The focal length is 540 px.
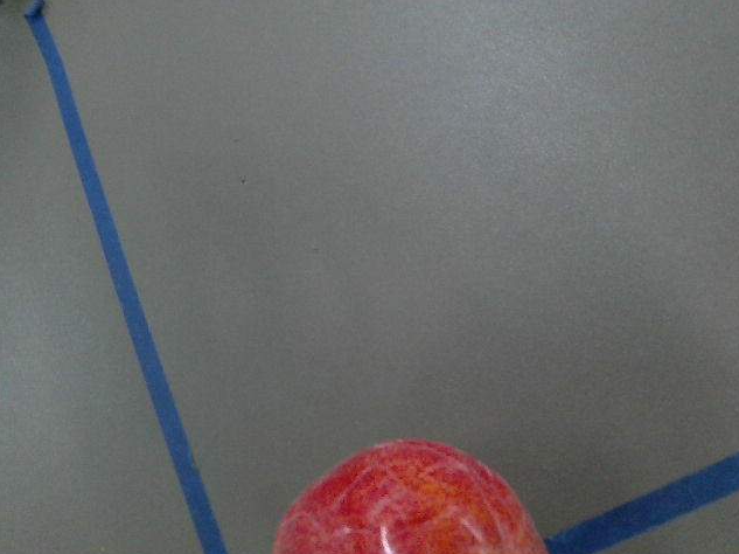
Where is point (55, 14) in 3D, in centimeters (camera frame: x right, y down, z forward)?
(-18.1, -15.1, 30.9)

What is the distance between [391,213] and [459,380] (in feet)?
0.238

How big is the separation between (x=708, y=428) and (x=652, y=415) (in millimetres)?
17

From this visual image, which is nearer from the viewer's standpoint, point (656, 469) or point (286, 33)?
point (656, 469)

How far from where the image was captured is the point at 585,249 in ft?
0.646

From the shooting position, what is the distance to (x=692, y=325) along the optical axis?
182mm

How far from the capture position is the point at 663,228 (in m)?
0.190

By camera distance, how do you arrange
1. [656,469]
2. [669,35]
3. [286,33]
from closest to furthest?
[656,469] < [669,35] < [286,33]

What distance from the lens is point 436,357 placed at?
0.674 feet

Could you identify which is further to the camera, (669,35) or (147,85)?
(147,85)

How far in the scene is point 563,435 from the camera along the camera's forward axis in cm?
18.7

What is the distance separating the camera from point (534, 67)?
0.217 m

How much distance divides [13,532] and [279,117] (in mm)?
228

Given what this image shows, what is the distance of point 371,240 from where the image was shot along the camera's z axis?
0.730 feet

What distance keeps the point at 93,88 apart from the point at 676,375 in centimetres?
30.4

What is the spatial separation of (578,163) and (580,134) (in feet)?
0.037

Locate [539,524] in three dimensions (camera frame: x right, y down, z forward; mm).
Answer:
(58, 85, 184)

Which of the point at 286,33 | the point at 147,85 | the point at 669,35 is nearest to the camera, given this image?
the point at 669,35

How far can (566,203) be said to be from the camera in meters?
0.202

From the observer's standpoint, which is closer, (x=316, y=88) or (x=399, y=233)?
(x=399, y=233)

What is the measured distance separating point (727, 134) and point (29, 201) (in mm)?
323

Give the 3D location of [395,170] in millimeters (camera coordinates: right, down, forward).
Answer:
(11, -45, 226)

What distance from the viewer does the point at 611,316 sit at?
190 mm
